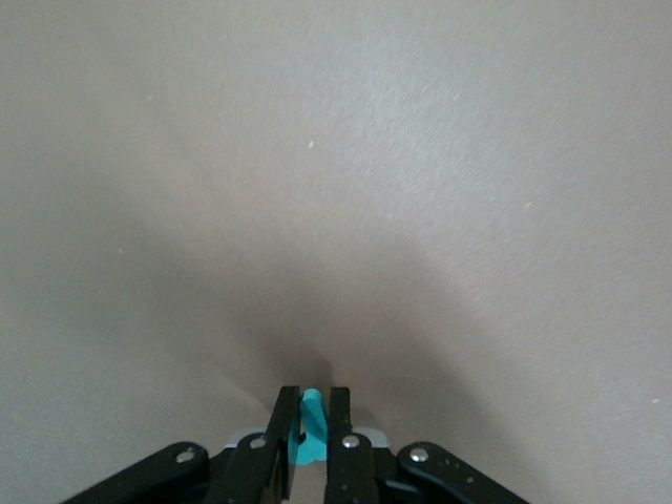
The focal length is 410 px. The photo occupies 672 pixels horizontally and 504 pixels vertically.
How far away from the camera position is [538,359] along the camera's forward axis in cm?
15.8

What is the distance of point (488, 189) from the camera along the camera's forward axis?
155 millimetres

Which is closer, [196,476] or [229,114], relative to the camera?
[196,476]

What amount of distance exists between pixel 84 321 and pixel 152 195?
0.06 metres

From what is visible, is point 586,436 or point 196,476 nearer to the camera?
point 196,476

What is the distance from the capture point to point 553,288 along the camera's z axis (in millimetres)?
156

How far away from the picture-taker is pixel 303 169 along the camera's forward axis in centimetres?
16.0

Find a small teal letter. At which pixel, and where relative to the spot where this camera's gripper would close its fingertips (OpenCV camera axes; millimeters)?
[312, 425], offset (0, 1, -12)

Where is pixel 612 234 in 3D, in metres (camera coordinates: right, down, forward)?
(0.103, -0.008, 0.152)

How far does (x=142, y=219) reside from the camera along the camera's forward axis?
0.549 feet

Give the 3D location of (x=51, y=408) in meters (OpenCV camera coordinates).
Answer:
(-0.126, 0.067, 0.177)

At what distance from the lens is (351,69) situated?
156mm

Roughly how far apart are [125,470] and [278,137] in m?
0.12

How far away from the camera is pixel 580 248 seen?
6.05 inches

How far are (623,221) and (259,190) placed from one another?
139 millimetres

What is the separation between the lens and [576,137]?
0.495 feet

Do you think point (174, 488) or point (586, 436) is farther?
point (586, 436)

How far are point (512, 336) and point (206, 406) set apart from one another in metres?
0.13
